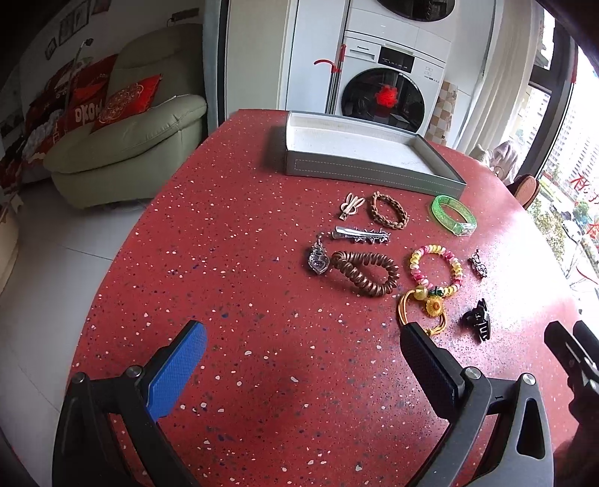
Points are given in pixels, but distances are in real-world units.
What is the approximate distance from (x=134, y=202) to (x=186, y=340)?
4.209 ft

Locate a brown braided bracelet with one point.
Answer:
(388,211)

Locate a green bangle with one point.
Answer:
[453,214]

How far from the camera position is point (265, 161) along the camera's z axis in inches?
12.17

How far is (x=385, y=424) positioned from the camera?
118 mm

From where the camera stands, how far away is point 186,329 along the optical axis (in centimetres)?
9.4

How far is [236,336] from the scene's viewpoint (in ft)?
0.501

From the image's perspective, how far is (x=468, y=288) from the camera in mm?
200

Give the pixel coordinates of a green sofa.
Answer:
[127, 142]

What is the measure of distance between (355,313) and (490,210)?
37.1cm

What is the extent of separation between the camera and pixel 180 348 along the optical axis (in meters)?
0.081

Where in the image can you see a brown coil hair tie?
(365,272)

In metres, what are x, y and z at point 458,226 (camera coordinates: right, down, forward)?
(0.201, -0.038, 0.246)

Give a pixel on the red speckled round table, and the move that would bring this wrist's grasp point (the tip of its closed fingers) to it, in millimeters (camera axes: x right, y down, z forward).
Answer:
(262, 300), offset (-30, -1, 43)

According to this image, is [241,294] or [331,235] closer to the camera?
[241,294]

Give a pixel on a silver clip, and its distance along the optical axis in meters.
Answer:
(361, 235), 0.219 meters

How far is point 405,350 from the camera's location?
0.100m

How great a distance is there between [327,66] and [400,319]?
130.5cm

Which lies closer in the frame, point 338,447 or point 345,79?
point 338,447

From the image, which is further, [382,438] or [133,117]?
[133,117]

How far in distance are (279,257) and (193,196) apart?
139mm

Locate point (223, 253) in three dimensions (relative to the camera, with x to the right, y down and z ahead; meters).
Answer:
(-0.070, -0.002, 0.199)

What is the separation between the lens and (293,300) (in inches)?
6.92
